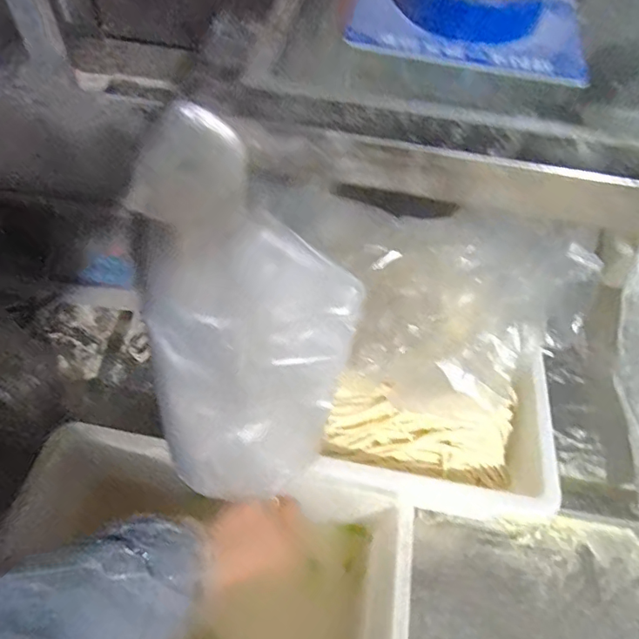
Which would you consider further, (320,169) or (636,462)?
(636,462)

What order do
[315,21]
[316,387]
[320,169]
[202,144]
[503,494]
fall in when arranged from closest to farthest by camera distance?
[202,144]
[320,169]
[315,21]
[316,387]
[503,494]

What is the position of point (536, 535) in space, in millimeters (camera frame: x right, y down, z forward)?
(241, 241, 552)

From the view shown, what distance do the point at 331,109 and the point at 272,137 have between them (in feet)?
0.09

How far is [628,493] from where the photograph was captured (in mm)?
573

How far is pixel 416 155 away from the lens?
0.21 m

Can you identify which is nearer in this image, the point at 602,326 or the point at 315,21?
the point at 315,21

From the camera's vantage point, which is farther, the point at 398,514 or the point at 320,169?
the point at 398,514

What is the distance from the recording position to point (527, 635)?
499 millimetres

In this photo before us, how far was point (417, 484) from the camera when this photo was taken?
459mm

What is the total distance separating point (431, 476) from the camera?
45.4 cm

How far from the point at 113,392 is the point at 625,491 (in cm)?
62.1

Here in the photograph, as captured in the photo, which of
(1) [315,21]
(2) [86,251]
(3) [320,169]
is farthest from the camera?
(2) [86,251]

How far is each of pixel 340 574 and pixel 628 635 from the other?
29.5 centimetres

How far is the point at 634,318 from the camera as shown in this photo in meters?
0.66

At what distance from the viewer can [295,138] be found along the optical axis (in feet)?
0.69

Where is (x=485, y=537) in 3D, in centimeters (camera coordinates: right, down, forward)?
(18.5, 24.3, 55.2)

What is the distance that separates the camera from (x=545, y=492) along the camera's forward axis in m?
0.44

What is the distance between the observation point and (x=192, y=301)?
0.27 m

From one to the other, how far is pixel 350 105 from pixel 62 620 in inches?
12.07

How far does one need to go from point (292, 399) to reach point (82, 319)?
43.9cm

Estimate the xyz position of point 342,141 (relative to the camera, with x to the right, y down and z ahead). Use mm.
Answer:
(10, -74, 207)

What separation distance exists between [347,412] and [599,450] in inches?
14.10
